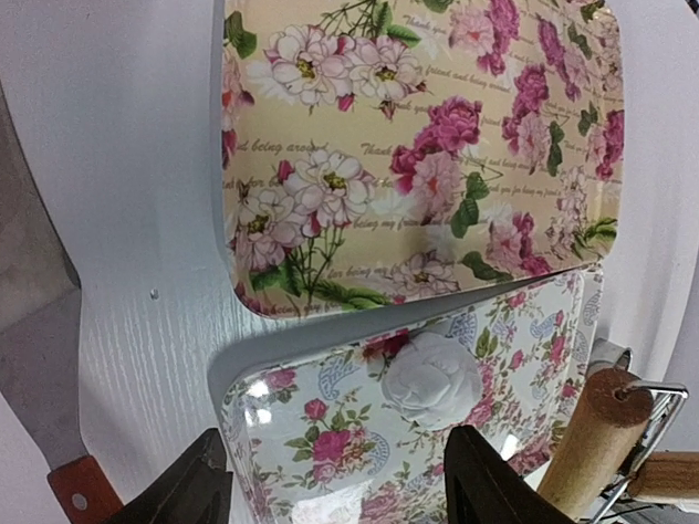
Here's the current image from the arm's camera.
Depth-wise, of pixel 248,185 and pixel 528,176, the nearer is pixel 248,185.
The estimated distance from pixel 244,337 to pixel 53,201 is one hundred four millimetres.
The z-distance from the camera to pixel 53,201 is one hundred seventeen millimetres.
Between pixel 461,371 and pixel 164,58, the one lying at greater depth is pixel 461,371.
